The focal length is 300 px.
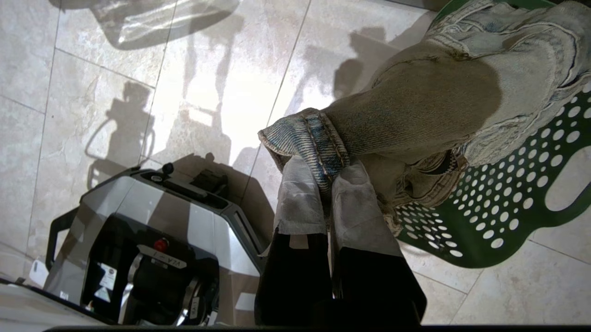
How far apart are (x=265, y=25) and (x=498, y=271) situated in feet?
2.905

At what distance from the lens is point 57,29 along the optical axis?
33.62 inches

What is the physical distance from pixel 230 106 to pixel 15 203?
86.1 centimetres

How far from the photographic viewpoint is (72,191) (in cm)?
96.1

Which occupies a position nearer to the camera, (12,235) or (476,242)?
(476,242)

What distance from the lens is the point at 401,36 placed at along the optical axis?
2.335ft

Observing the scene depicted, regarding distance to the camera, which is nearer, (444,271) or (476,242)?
(476,242)

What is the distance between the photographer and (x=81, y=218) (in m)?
0.661

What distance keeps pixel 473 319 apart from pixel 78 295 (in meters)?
1.018

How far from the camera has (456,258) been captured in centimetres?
46.8

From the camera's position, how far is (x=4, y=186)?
3.301 feet

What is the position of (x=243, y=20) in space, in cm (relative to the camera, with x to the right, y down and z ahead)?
(-14.2, -37.6, 76.4)

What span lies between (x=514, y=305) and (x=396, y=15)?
81.4cm

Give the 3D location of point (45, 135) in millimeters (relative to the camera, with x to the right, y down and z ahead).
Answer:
(-801, -98, 934)

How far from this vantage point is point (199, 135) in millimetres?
847

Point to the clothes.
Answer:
(415, 106)

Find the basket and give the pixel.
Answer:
[508,203]

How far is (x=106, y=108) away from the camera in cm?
87.8
